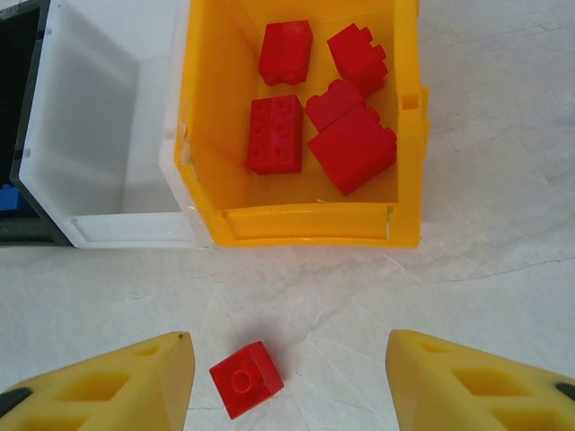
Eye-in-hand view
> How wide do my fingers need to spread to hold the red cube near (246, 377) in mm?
Approximately 36 millimeters.
